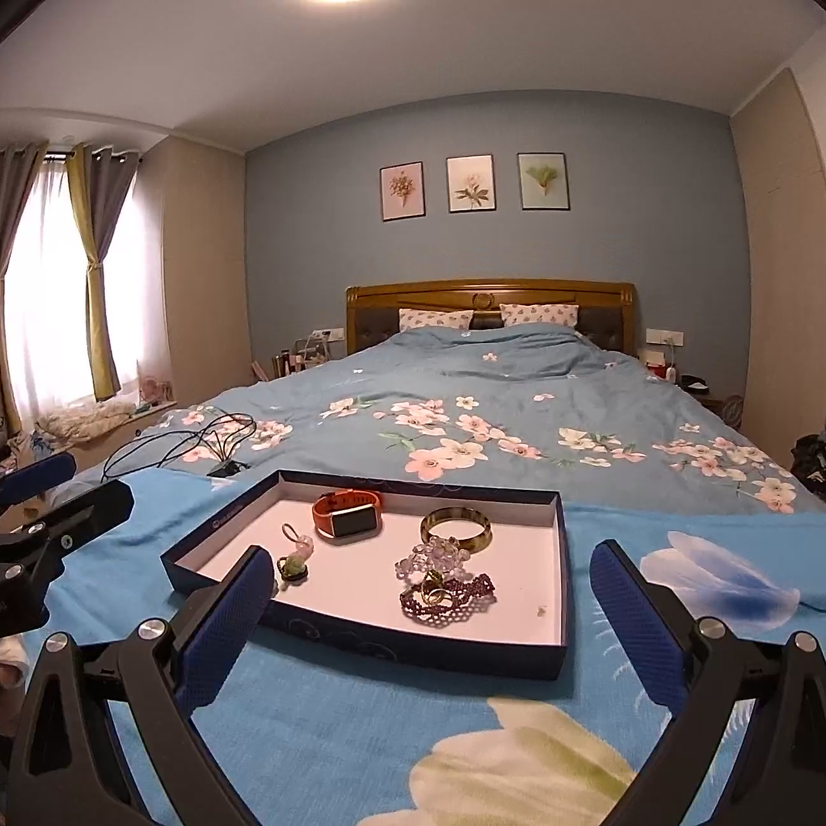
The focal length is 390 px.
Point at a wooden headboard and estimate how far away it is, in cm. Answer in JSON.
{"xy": [605, 322], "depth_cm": 198.7}
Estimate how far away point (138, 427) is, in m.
1.88
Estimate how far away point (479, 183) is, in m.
2.01
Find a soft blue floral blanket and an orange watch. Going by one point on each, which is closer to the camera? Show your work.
Soft blue floral blanket: at (319, 735), depth ≈ 15.4 cm
Orange watch: at (340, 514), depth ≈ 33.2 cm
Compare the depths: 15.4 < 33.2
Answer: soft blue floral blanket
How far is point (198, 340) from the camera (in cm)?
230.5
